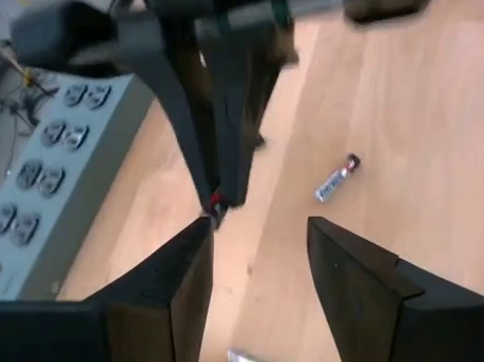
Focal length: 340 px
Question: The grey power strip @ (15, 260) — how far ahead of the fingertips along the approach axis? Tell me briefly.
Answer: Roughly 6.5 in ahead of the tips.

Question: For alignment with the grey power strip, is a left correction of the hand required?
Answer: Yes.

Question: Tell me whether the grey power strip is above or below the gripper axis in the wrist view, and how far. Answer in a sentence.
Answer: Offset is 4.7 in down.

